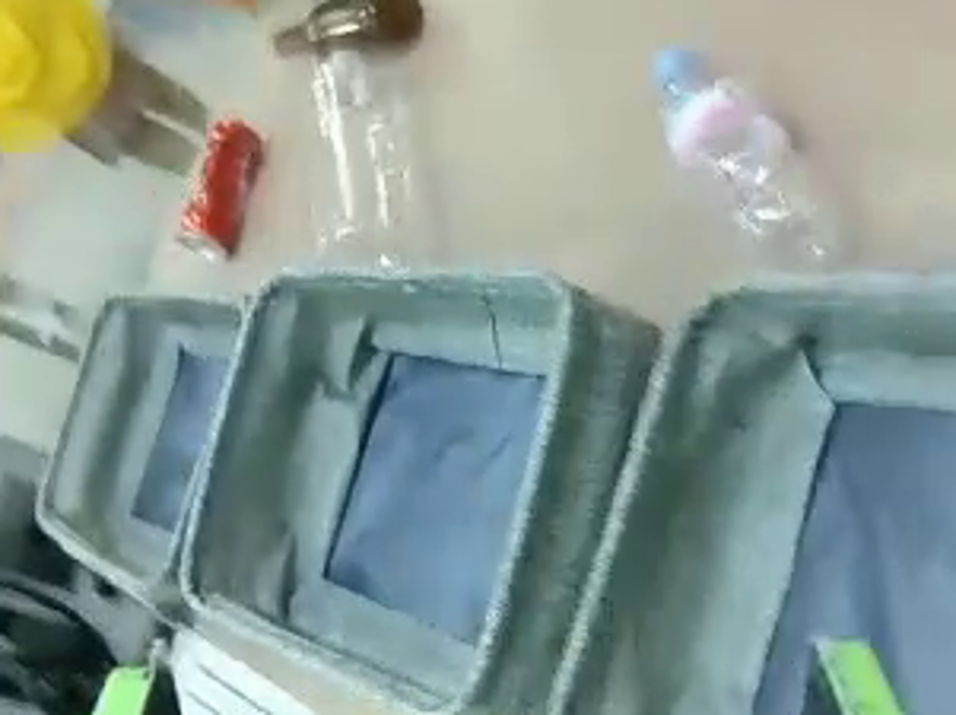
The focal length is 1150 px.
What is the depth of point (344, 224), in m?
0.900
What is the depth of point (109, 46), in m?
2.479
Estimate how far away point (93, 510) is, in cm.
99.6
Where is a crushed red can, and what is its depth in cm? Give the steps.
Pixel: (223, 179)
Endpoints: (202, 251), (244, 124)
Apparent size = sqrt((244 - 202)^2 + (251 - 124)^2) = 134 px
Physical size ≈ 12.4 cm
Distance from the camera = focal length * physical size / apparent size = 1150 * 12.4 / 134 = 106.4 cm
